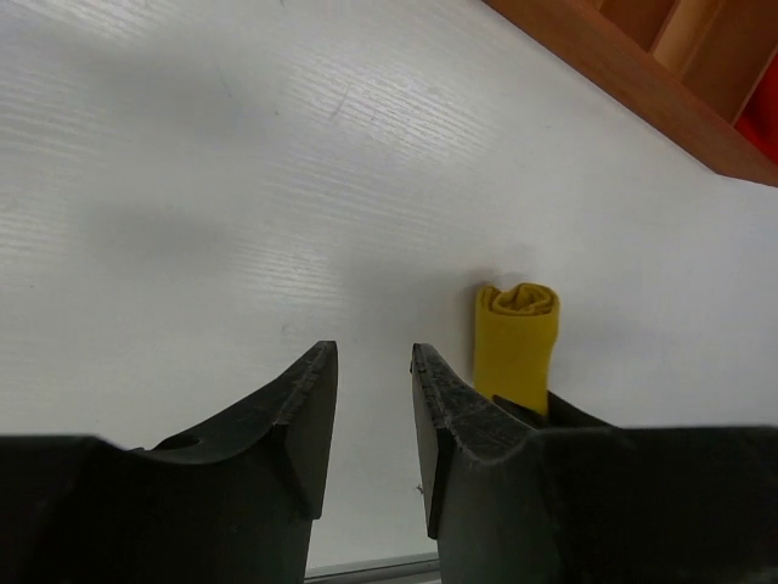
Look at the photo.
You're trying to reach the yellow sock at column 517, row 321. Move left or right?
right
From the tips of the fingers, how far forward along the approach axis is the yellow sock at column 517, row 321? [cm] Leave out the unit.
7.5
